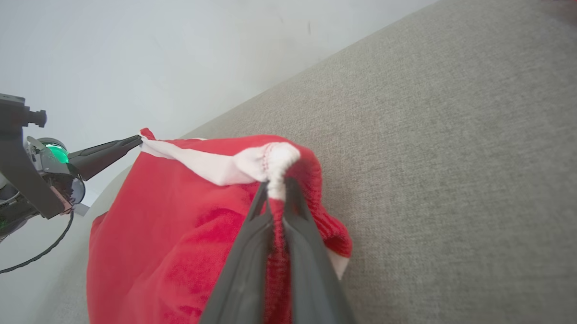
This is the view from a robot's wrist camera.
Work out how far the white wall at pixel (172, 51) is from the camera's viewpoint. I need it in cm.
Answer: Roughly 47.4cm
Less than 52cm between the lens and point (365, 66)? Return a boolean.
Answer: True
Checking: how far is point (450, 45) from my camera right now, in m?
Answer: Roughly 0.164m
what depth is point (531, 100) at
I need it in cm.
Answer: Roughly 10.5cm
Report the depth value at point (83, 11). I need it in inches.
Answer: Roughly 17.4in
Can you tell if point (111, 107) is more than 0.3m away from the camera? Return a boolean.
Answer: True
